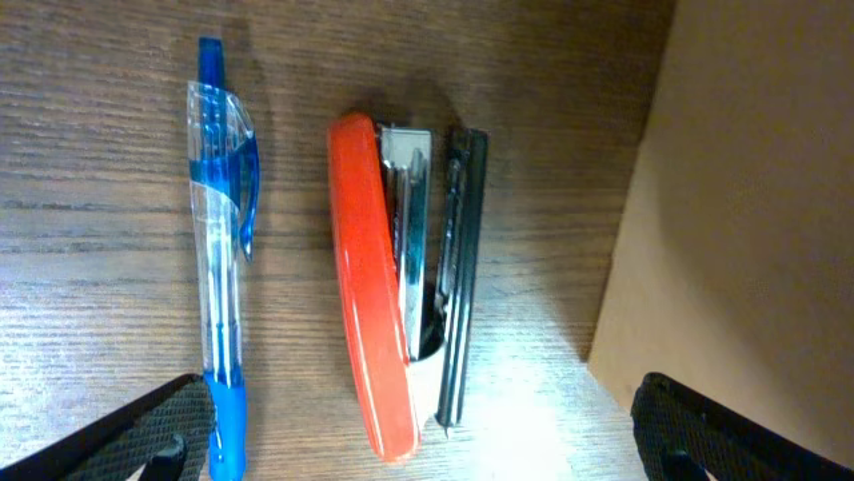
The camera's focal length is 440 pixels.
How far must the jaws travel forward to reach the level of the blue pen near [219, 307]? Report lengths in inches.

Around 1.1 inches.

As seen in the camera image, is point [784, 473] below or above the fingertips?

Below.

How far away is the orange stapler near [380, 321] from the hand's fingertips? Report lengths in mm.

Around 28 millimetres.

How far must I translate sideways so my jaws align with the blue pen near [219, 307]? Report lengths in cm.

5.7 centimetres left.

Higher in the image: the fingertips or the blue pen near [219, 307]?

The blue pen near [219, 307].

